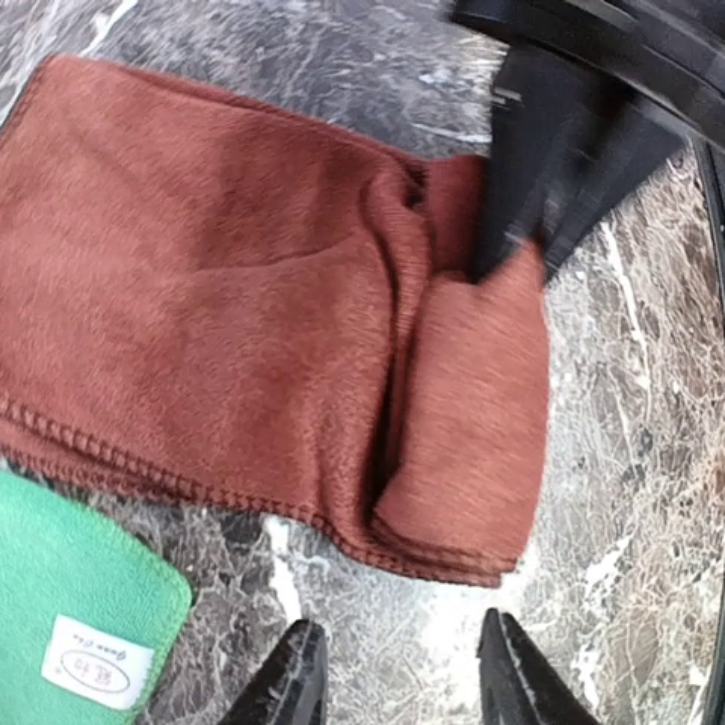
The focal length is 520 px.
From the wrist camera's view, if the gripper slides right, is it moving away from or toward the small white tag at pixel (91, 663)?
A. away from
B. toward
A
Which side of the image centre has room free of the rust-brown towel at pixel (195, 293), right or left?
A. left
B. right
B
Starting from the middle of the photo, should the arm slide left or right to touch the small white tag at pixel (91, 663)?
A. left
B. right
A
